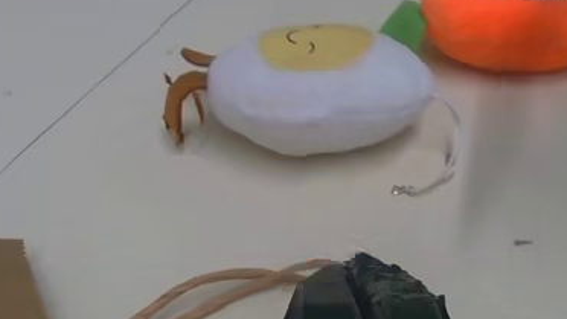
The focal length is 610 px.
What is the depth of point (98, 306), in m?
0.20
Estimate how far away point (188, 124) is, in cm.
27.4
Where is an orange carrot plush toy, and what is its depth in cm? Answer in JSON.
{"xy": [531, 19], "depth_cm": 26.3}
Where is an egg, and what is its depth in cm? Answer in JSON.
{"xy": [308, 89], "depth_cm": 22.5}
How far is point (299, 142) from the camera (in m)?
0.23
